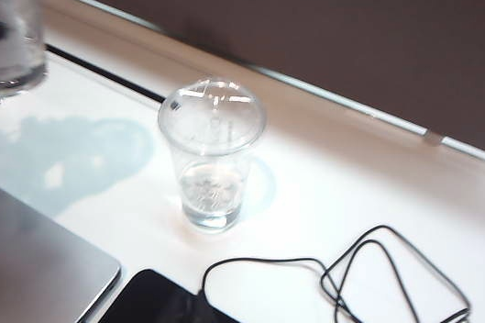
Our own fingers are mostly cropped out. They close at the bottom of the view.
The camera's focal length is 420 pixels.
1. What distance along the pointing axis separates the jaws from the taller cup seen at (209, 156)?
around 222 mm
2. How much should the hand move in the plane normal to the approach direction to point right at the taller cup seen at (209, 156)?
left by 14 mm, then down by 103 mm
